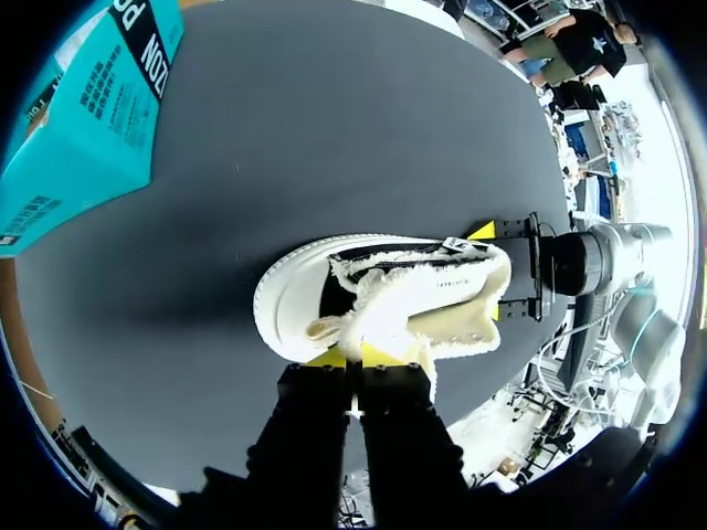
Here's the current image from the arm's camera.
Question: Distance of the spot at (355, 426) from camera < 3.6 inches? Format: JSON
Answer: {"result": false}

Question: How far are the spot at (451, 419) and the spot at (533, 387) from each other, in inches? Format: JSON
Answer: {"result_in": 67.9}

Question: what is distance between the spot at (377, 133) and the spot at (197, 203)
(in inches) Format: JSON
Answer: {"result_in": 7.4}

Question: Let me know the depth of the spot at (451, 419). (in inches) Format: JSON
Answer: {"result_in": 11.2}

Question: Depth to the spot at (533, 387), please. (in inches) Format: JSON
Answer: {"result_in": 48.5}

